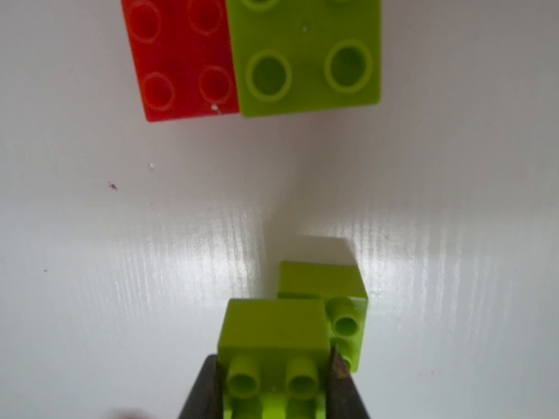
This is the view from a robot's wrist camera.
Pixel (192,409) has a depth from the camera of 7.4 cm.
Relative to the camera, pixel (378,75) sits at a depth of 7.0 cm.
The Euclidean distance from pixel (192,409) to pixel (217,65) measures 8.0 cm.
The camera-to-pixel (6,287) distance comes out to 13.1 cm.
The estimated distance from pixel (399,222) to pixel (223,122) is 7.3 cm.
